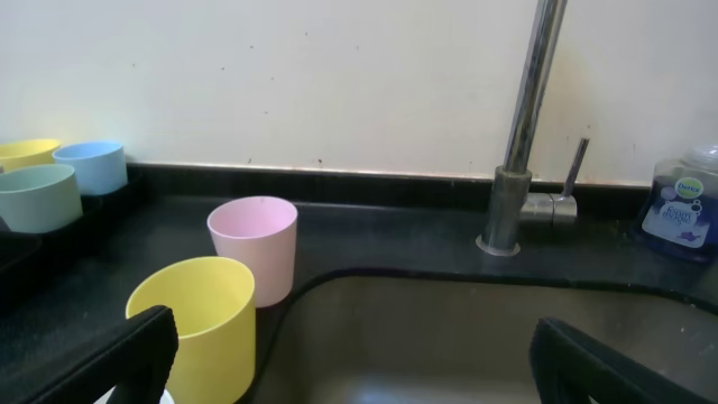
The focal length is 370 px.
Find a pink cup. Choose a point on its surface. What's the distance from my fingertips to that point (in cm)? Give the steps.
Where the fingertips would meet: at (358, 318), depth ≈ 9.9 cm
Pink cup: at (252, 247), depth ≈ 29.2 cm
Forward = object depth - fingertip depth = 29.2 - 9.9 = 19.3 cm
Right of the fingertips ≈ -8.3 cm
Down from the fingertips ≈ 0.3 cm
Total distance = √(forward² + right² + down²) = √(19.3² + (-8.3)² + 0.3²) = 21.0 cm
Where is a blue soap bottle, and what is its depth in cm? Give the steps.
Location: (684, 210)
Opposite edges: (676, 158), (676, 255)
Span in pixels = 255 - 158 = 97 px
Actual span ≈ 10.8 cm
Depth = focal length × actual span / span in pixels = 370 × 10.8 / 97 = 41.2 cm
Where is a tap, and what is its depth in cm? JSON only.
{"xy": [525, 124], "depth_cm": 35.3}
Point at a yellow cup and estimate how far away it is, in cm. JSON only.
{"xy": [193, 321], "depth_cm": 25.9}
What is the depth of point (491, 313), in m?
0.33
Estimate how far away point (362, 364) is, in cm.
28.5
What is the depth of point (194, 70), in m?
0.46
